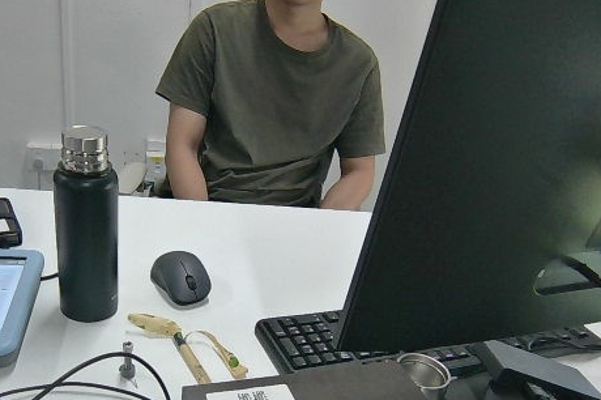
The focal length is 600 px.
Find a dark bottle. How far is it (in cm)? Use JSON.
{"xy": [85, 179], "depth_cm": 64.8}
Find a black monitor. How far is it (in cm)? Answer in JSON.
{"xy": [520, 166], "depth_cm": 44.2}
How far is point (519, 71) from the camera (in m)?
0.39
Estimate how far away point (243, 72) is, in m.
1.32
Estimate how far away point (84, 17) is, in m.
2.01
